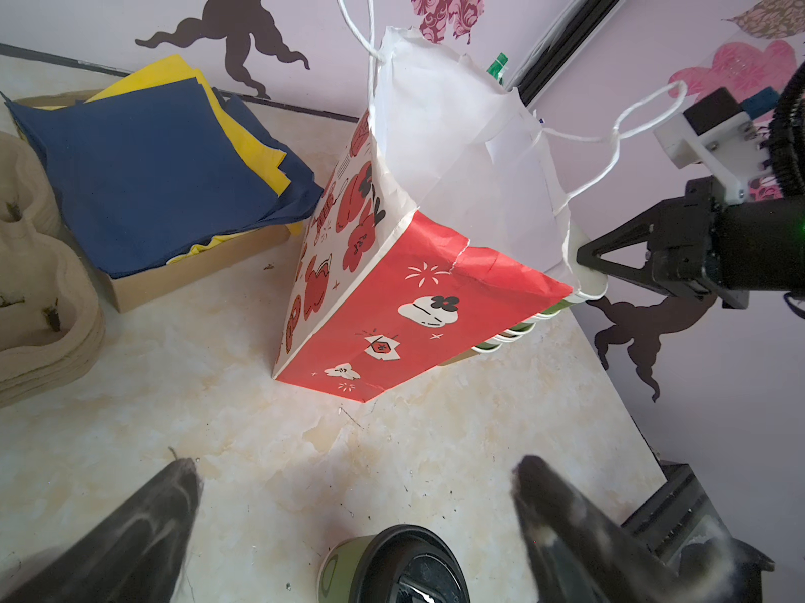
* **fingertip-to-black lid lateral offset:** Right: 4 centimetres
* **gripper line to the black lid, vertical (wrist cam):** Down: 16 centimetres
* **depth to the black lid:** 21 centimetres
